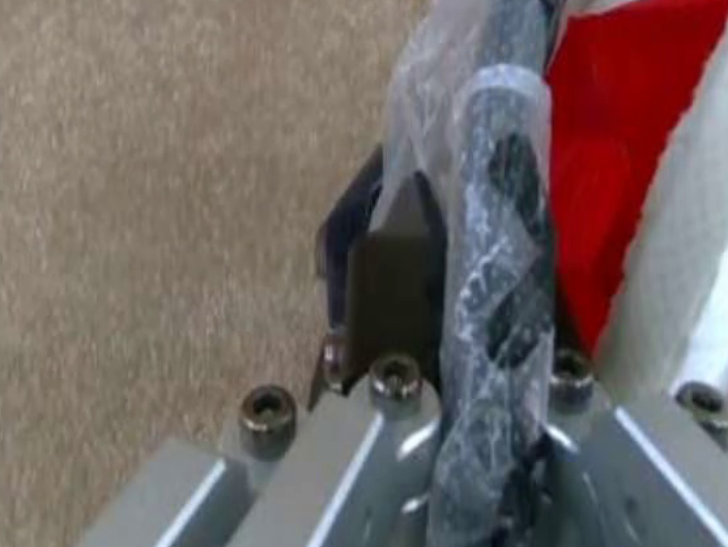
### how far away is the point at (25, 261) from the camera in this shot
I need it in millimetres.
It's roughly 372 mm from the lens.

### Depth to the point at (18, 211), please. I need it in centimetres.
37.6 cm or so.

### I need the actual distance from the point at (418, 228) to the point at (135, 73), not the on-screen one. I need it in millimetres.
approx 332 mm

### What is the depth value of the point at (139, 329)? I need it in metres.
Roughly 0.379 m from the viewpoint.

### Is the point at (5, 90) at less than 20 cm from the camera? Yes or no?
no

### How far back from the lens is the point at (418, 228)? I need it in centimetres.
I'd say 12.0 cm.

